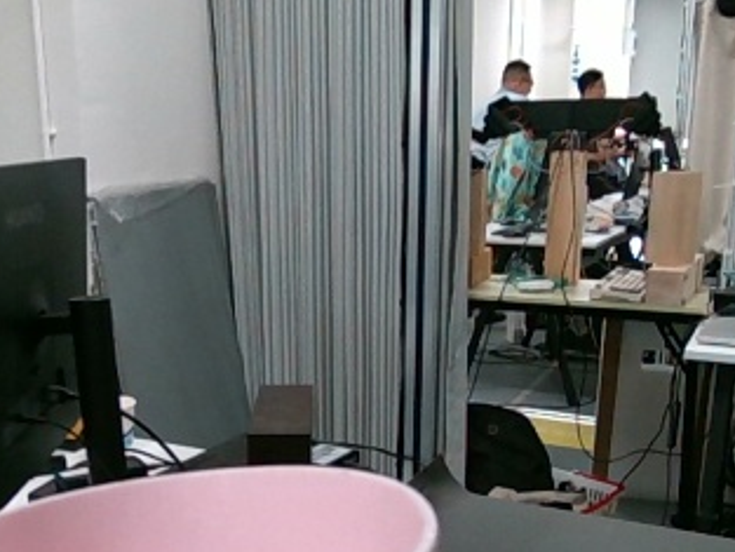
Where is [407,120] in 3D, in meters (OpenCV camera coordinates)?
(0.047, -0.192, 1.190)

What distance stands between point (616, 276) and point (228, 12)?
1.320 m

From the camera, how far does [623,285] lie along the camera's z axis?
264.8cm

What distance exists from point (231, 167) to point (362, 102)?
1.453 ft

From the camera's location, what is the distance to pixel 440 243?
1212 mm

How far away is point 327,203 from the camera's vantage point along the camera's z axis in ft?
8.267

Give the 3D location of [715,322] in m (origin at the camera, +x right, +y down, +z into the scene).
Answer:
(0.864, 0.125, 2.376)

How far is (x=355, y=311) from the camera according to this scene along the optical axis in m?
2.531

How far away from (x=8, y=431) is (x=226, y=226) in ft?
6.133

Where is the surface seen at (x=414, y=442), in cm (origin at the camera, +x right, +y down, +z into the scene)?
(6.3, 23.0, 124.8)

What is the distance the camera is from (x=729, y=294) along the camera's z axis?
8.142 ft

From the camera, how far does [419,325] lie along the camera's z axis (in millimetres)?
1237

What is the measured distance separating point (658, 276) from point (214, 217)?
1.237 metres

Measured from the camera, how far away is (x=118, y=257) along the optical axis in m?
2.229

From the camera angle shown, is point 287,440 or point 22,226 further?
point 287,440

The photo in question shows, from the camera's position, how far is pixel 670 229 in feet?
8.508

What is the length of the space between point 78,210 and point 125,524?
0.985 meters

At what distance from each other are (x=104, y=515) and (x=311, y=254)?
7.944 ft

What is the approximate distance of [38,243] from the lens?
3.038 feet
